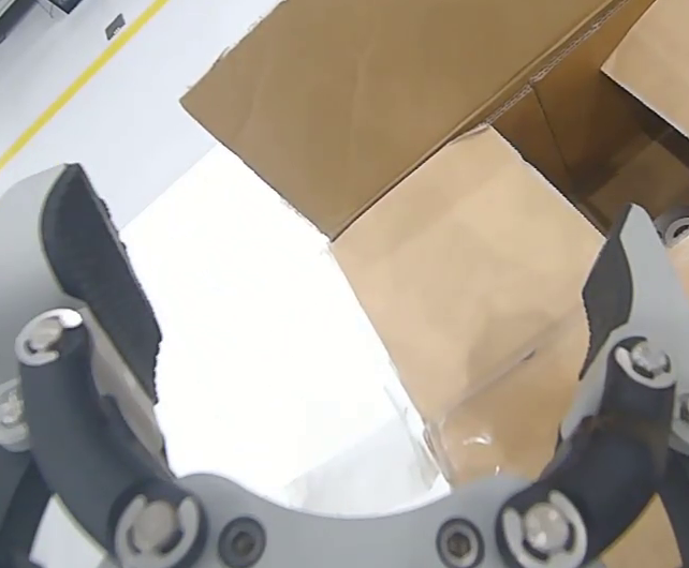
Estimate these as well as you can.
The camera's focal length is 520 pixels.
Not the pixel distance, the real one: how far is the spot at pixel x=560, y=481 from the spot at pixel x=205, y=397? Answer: 50.8 centimetres.
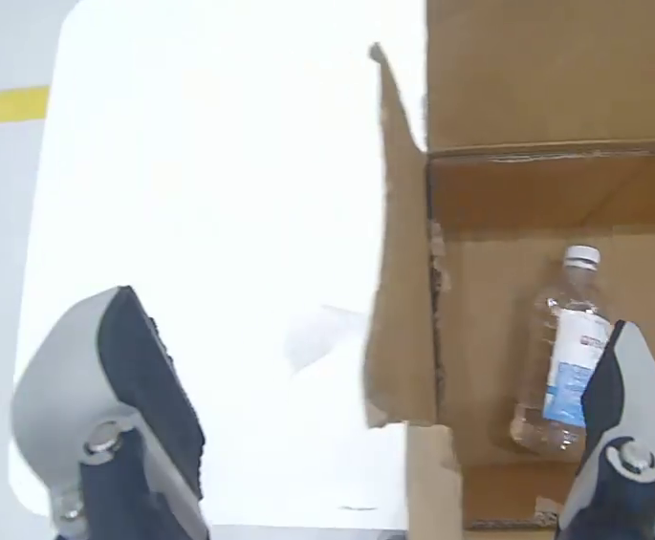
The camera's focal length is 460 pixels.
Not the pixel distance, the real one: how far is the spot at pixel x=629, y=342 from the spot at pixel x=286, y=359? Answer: 37.1 centimetres.
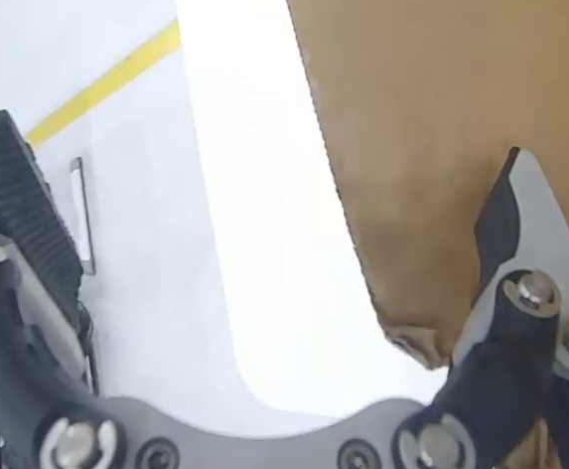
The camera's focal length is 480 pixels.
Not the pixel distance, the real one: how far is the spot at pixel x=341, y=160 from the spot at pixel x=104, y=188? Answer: 184.2 centimetres.
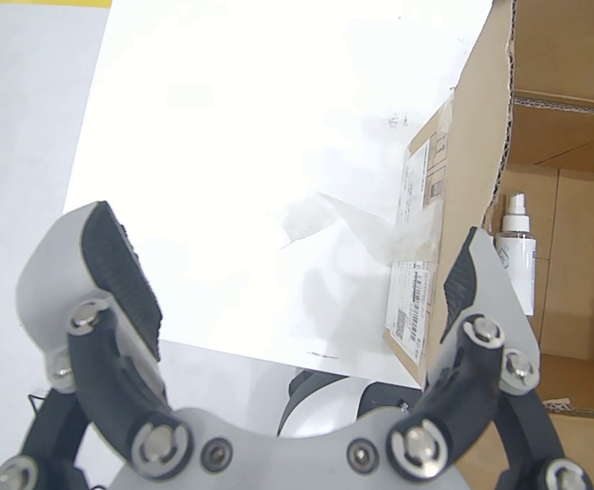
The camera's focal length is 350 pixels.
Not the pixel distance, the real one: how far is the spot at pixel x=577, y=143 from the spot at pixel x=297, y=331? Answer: 35.1 centimetres.
